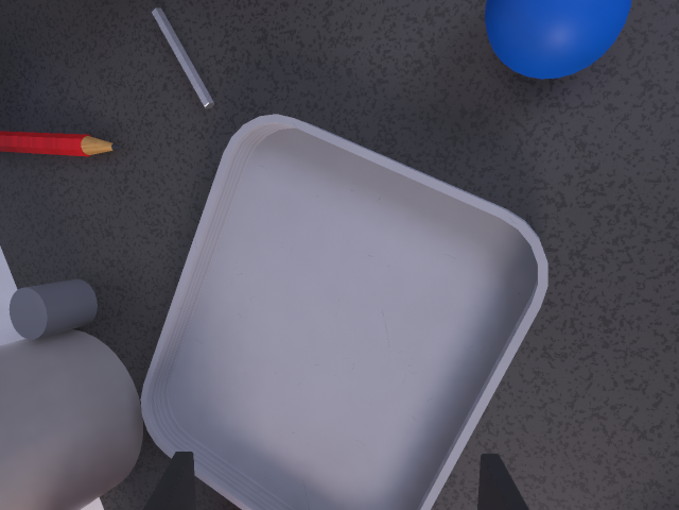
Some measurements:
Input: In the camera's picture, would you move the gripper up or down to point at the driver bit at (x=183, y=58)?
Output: That's a move up.
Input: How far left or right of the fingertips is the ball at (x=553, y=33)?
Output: 5.8 cm to the right, roughly.
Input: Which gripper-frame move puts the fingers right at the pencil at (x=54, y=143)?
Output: The move is 13.5 cm to the left, 8.0 cm up and 14.6 cm forward.
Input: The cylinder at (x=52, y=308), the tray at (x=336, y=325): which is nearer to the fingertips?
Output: Looks like the tray.
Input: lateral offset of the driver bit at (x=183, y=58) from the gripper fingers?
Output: Roughly 6.6 cm to the left.
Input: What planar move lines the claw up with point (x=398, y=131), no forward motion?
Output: Approximately 2.3 cm to the right and 8.2 cm up.
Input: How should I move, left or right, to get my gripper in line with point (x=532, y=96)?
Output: Confirmed: right.
